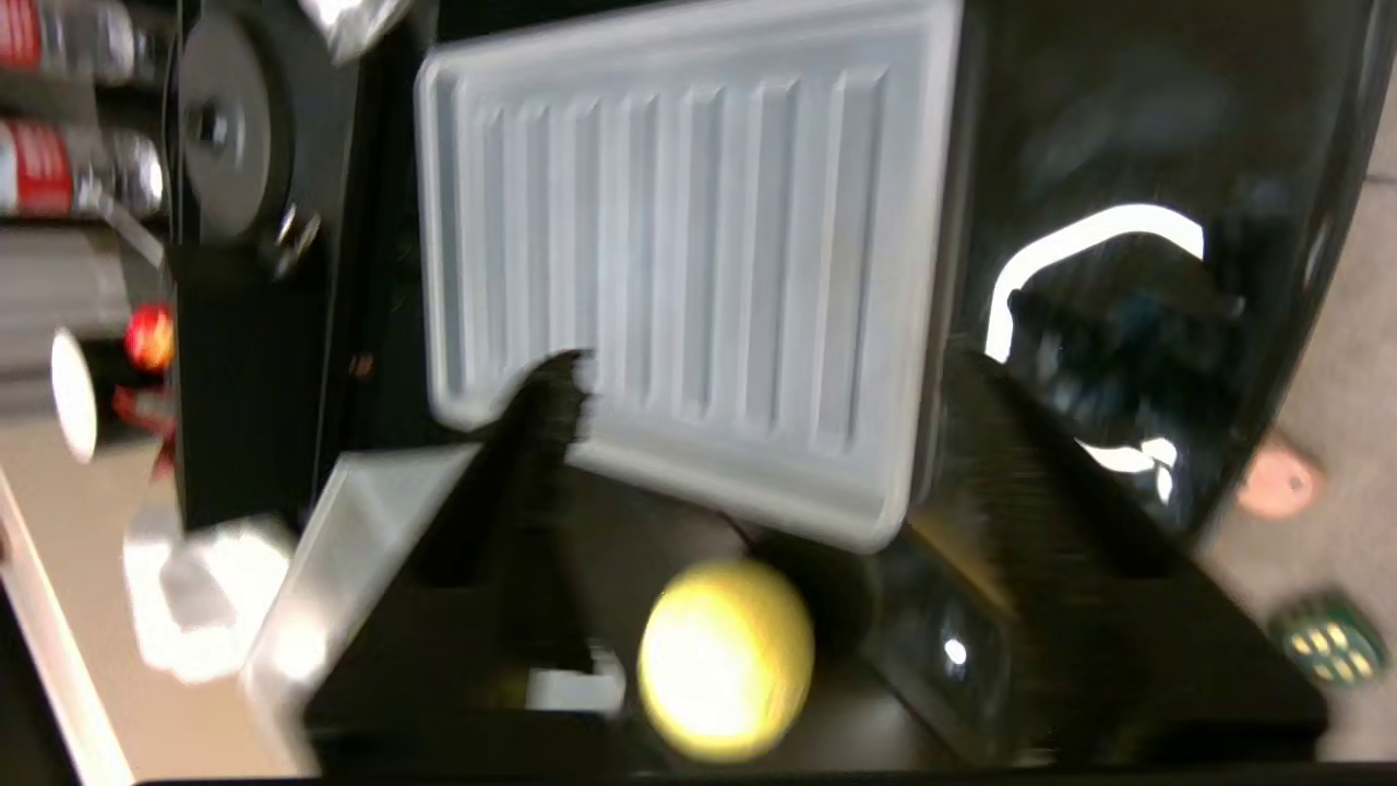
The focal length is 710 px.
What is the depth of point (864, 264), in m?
0.250
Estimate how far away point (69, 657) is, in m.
1.185
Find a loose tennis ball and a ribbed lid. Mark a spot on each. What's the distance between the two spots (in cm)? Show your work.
Loose tennis ball: at (726, 655), depth ≈ 24.8 cm
Ribbed lid: at (677, 262), depth ≈ 30.0 cm
Difference in the image plane ≈ 15.0 cm
Depth difference = 30.0 - 24.8 = 5.2 cm
Total distance = √(difference in the image plane² + depth difference²) = √(15.0² + 5.2²) = 15.9 cm
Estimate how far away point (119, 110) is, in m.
0.573
